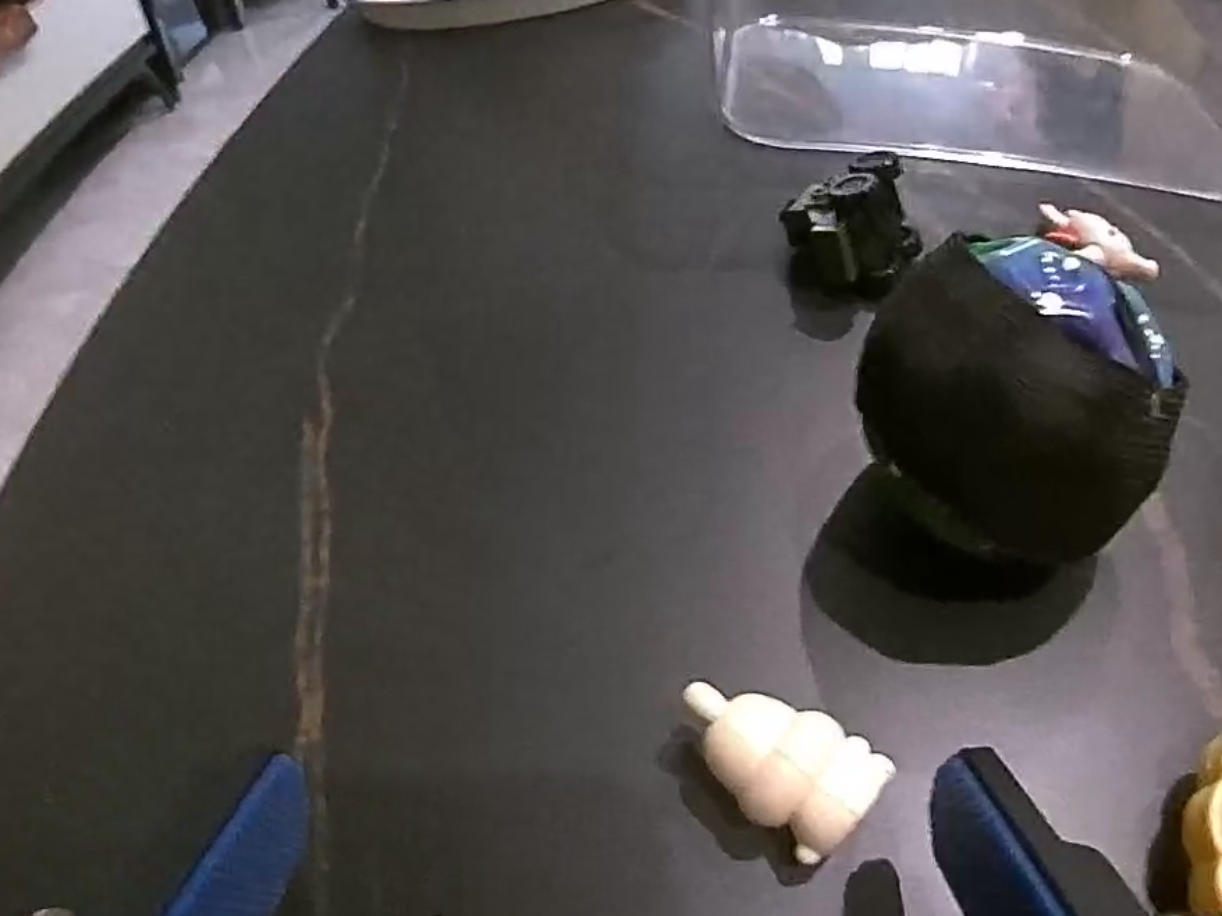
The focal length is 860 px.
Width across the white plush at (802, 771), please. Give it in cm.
1.8 centimeters
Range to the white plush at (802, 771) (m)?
0.124 meters
